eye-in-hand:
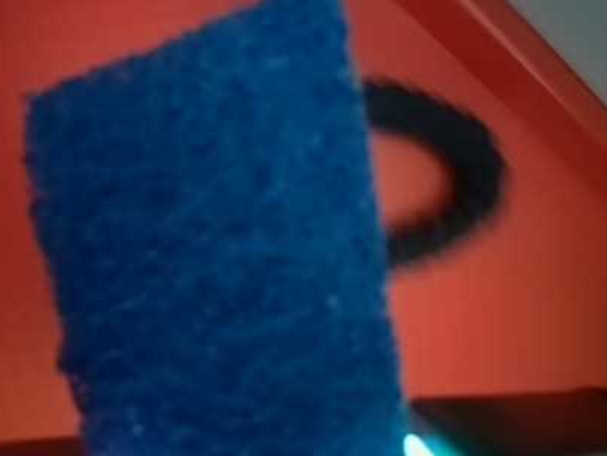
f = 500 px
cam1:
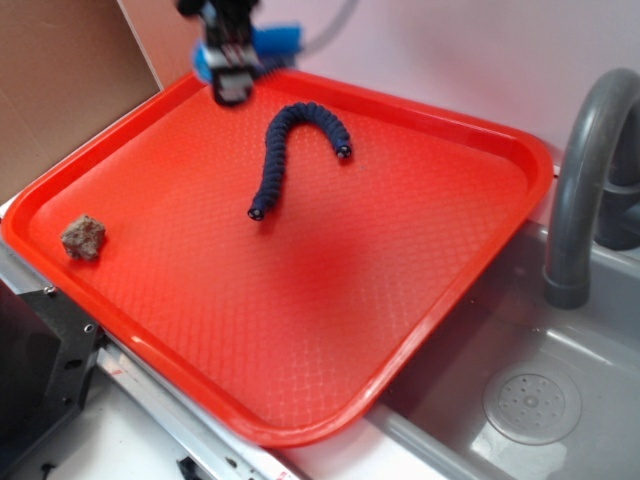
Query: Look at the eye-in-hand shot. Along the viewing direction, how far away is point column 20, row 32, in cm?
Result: around 14.1 centimeters
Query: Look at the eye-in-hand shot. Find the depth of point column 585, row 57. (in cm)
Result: around 17.5 centimeters
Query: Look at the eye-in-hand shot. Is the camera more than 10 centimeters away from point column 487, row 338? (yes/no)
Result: yes
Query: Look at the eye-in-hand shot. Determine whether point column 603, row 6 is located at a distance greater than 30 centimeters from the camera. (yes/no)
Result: no
